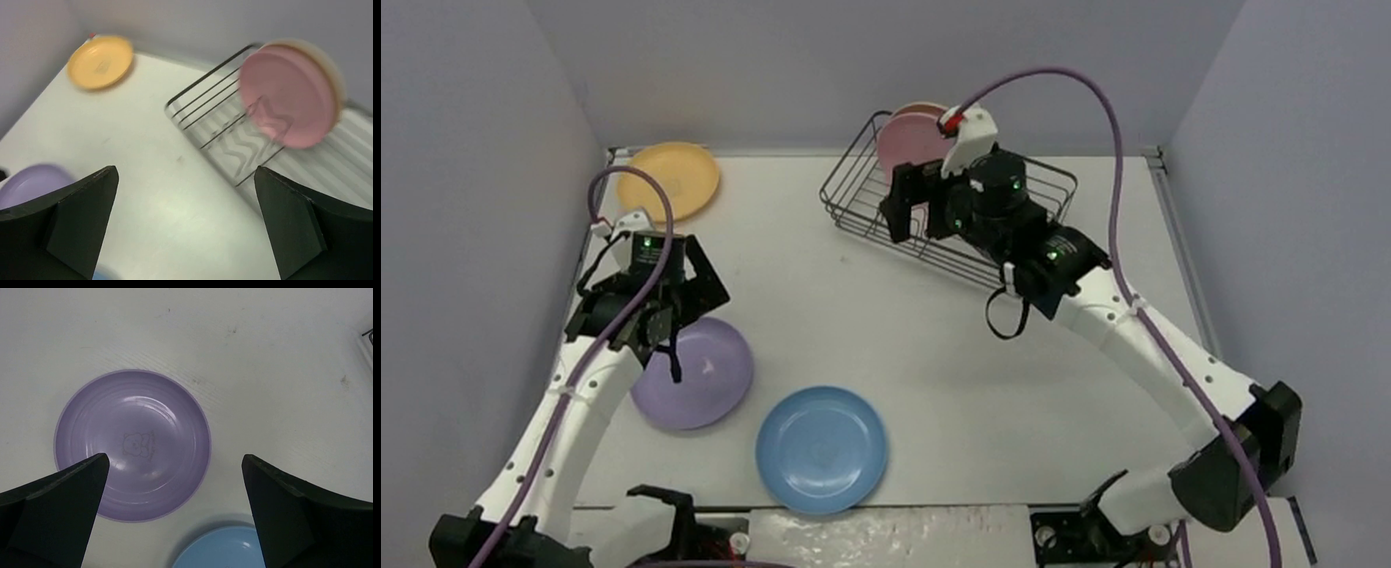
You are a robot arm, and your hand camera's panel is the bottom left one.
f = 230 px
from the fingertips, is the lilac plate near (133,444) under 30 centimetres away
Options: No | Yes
Yes
